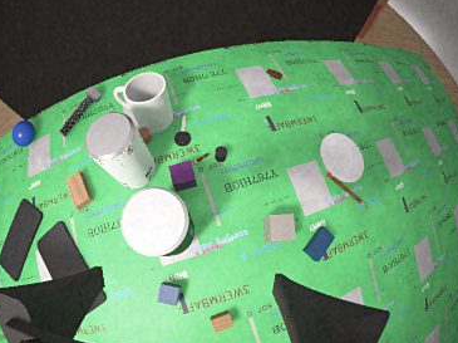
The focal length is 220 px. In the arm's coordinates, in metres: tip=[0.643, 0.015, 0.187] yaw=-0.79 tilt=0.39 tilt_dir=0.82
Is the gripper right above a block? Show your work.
Block: at (221, 321)
Where the gripper would land: (199, 265)
Offset right in the image ≈ 0.034 m
Offset up in the image ≈ -0.077 m
Image right, in the arm's axes = (cos(yaw), sin(yaw)) = (cos(-0.79), sin(-0.79)) = (0.704, -0.710)
Image up, in the arm's axes = (-sin(yaw), cos(yaw)) = (0.710, 0.704)
Move = offset right · image right + offset up · image up = 0.034 · (0.704, -0.710) + (-0.077) · (0.710, 0.704) = (-0.031, -0.078) m
Goal = tip + move = (0.643, 0.015) + (-0.031, -0.078) = (0.612, -0.063) m
Distance to move = √((-0.031)² + (-0.078)²) = 0.084 m
Lined up (within 0.02 m)? 0.084 ≥ 0.02, so no
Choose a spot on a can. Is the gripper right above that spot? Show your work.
Can: at (157, 223)
Where the gripper would land: (199, 265)
Offset right in the image ≈ -0.039 m
Offset up in the image ≈ 0.047 m
Image right, in the arm's axes = (cos(yaw), sin(yaw)) = (cos(-0.79), sin(-0.79)) = (0.704, -0.710)
Image up, in the arm's axes = (-sin(yaw), cos(yaw)) = (0.710, 0.704)
Move = offset right · image right + offset up · image up = -0.039 · (0.704, -0.710) + 0.047 · (0.710, 0.704) = (0.006, 0.061) m
Goal = tip + move = (0.643, 0.015) + (0.006, 0.061) = (0.649, 0.076) m
Distance to move = √(0.006² + 0.061²) = 0.061 m
Lined up (within 0.02 m)? 0.061 ≥ 0.02, so no
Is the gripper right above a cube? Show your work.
Cube: at (168, 293)
Where the gripper would land: (199, 265)
Offset right in the image ≈ -0.039 m
Offset up in the image ≈ -0.038 m
Image right, in the arm's axes = (cos(yaw), sin(yaw)) = (cos(-0.79), sin(-0.79)) = (0.704, -0.710)
Image up, in the arm's axes = (-sin(yaw), cos(yaw)) = (0.710, 0.704)
Move = offset right · image right + offset up · image up = -0.039 · (0.704, -0.710) + (-0.038) · (0.710, 0.704) = (-0.054, 0.001) m
Goal = tip + move = (0.643, 0.015) + (-0.054, 0.001) = (0.589, 0.016) m
Distance to move = √((-0.054)² + 0.001²) = 0.054 m
Lined up (within 0.02 m)? 0.054 ≥ 0.02, so no
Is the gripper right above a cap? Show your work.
Cap: at (221, 153)
Where the gripper would land: (199, 265)
Offset right in the image ≈ 0.030 m
Offset up in the image ≈ 0.166 m
Image right, in the arm's axes = (cos(yaw), sin(yaw)) = (cos(-0.79), sin(-0.79)) = (0.704, -0.710)
Image up, in the arm's axes = (-sin(yaw), cos(yaw)) = (0.710, 0.704)
Move = offset right · image right + offset up · image up = 0.030 · (0.704, -0.710) + 0.166 · (0.710, 0.704) = (0.139, 0.096) m
Goal = tip + move = (0.643, 0.015) + (0.139, 0.096) = (0.782, 0.111) m
Distance to move = √(0.139² + 0.096²) = 0.169 m
Lined up (within 0.02 m)? 0.169 ≥ 0.02, so no
